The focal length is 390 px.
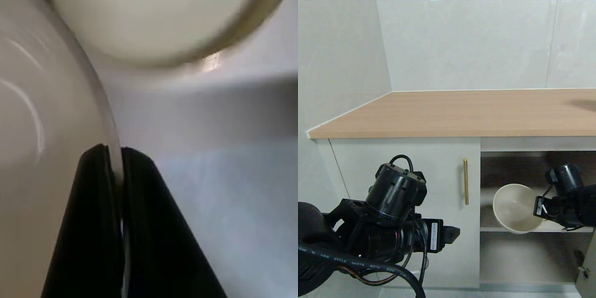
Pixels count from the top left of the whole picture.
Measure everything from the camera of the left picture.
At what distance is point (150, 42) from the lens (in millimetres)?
252

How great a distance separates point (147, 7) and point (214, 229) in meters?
0.46

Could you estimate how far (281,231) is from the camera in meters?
0.63

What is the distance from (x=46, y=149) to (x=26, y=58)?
0.04m

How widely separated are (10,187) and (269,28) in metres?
0.17

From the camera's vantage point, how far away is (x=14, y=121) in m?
0.16

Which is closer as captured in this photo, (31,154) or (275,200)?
(31,154)

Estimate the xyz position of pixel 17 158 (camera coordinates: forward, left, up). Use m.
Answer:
(0.160, 0.056, -0.004)

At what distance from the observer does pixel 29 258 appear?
0.15 metres

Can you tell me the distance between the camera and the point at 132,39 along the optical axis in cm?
25.3

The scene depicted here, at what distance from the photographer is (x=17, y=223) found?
157 millimetres

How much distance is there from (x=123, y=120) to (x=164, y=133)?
58 mm

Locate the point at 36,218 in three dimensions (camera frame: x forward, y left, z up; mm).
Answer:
(154, 47, -29)

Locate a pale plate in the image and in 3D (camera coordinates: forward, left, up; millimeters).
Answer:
(165,6), at (254, -9, 89)

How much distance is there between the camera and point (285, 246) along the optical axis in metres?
0.62

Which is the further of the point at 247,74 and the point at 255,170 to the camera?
the point at 255,170

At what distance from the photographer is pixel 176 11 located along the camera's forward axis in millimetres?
253

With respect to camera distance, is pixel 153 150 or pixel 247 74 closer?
pixel 247 74
